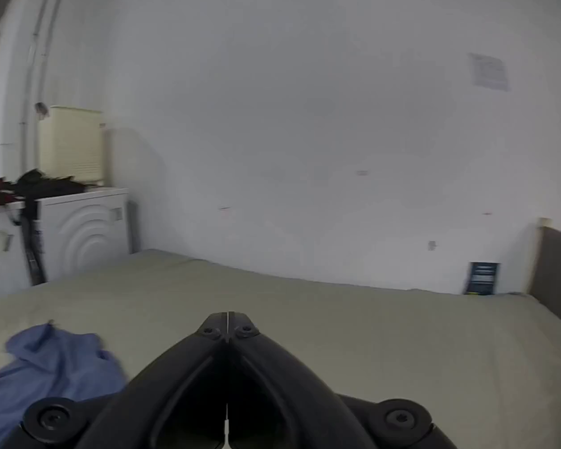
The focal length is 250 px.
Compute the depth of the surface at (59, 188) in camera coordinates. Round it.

About 34 in.

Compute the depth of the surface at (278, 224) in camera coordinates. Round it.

About 46 in.

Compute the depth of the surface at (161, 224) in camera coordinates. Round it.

About 54 in.

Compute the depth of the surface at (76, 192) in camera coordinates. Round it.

About 37 in.

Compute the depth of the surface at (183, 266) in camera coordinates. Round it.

About 44 in.

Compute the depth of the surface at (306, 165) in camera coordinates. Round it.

About 43 in.

